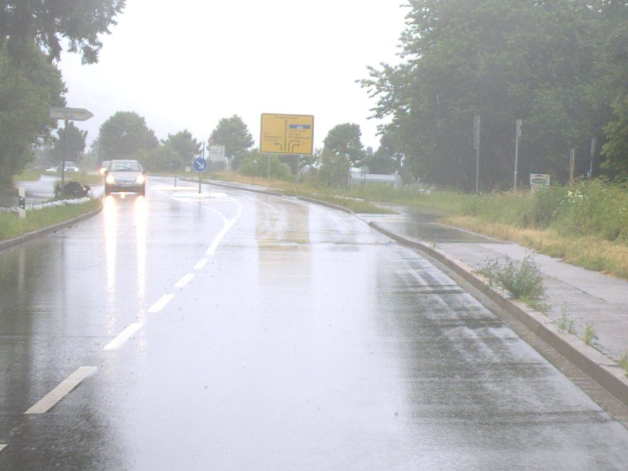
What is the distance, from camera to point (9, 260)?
125 feet

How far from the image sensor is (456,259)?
3413 cm

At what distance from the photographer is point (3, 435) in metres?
12.2

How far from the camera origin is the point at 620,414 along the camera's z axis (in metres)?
13.2

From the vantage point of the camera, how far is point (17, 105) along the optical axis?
64412mm

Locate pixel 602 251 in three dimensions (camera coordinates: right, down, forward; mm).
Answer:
(4407, 234, 32554)

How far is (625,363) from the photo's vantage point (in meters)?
15.6

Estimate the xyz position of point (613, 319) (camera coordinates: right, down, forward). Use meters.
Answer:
(2.80, 0.78, 19.85)

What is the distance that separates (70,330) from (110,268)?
210 centimetres

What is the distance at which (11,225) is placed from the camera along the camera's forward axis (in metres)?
38.4

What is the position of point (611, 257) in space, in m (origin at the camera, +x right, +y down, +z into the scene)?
(4.30, 0.31, 30.70)

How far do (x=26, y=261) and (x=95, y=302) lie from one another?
22.4m

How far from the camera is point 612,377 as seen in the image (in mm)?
15147

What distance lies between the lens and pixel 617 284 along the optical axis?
2557 centimetres
